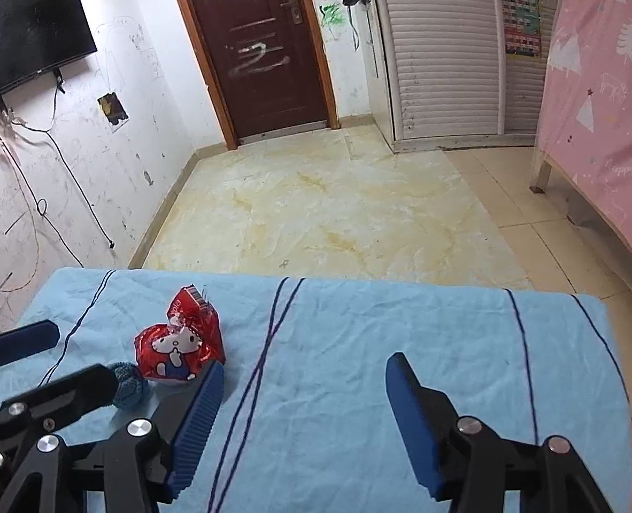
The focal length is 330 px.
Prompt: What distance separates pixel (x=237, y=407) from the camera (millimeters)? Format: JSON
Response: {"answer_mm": 176}

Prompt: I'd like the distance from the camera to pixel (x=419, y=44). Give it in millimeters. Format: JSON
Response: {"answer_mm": 1491}

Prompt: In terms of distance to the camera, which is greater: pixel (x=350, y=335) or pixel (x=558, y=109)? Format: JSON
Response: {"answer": "pixel (x=558, y=109)"}

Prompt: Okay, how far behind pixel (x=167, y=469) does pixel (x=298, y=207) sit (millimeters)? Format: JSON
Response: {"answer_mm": 1645}

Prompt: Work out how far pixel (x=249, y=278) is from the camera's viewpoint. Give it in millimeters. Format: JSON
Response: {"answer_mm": 254}

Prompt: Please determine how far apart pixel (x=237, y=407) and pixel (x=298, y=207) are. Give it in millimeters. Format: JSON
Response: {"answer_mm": 1568}

